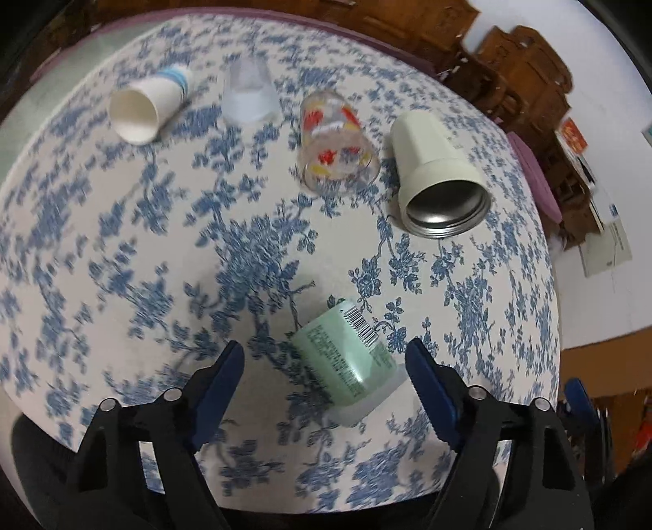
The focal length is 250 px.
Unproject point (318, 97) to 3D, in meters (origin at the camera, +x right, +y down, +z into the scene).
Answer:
(-0.007, -0.174, 0.197)

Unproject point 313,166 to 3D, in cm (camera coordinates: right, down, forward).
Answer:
(-1.2, -10.6, 22.5)

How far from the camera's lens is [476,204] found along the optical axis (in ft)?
0.698

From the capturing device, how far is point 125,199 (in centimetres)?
15.9

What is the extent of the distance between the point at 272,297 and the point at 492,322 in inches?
10.07

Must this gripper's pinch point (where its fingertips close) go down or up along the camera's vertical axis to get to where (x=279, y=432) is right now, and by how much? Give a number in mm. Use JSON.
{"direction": "down", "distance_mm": 77}

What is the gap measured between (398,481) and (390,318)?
0.517 feet

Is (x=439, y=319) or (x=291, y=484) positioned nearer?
(x=291, y=484)

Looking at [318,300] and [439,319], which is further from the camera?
[439,319]

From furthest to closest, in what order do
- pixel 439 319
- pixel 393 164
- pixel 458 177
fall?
1. pixel 393 164
2. pixel 439 319
3. pixel 458 177

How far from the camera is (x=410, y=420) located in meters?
0.186

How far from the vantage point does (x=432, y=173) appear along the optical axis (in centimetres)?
17.9

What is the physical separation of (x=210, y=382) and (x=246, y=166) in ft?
0.629

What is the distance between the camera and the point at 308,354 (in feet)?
0.460

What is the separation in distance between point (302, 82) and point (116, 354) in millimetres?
378

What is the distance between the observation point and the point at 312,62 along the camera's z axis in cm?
30.2

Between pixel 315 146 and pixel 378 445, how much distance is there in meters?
0.250

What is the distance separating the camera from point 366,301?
0.673 ft

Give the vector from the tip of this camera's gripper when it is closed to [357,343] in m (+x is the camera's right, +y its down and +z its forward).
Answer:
(0.018, 0.002, 0.006)

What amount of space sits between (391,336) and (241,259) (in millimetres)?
137

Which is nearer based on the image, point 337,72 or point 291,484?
point 291,484

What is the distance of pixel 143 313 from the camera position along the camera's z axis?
14.5cm

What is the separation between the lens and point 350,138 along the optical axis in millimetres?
177

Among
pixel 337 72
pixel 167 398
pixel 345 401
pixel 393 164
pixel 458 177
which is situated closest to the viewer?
pixel 167 398

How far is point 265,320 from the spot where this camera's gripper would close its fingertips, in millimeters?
62

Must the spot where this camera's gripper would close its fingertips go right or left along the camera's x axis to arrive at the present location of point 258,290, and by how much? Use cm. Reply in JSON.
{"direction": "left", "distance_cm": 4.9}

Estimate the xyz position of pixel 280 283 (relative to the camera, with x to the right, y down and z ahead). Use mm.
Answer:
(-34, 5, 186)
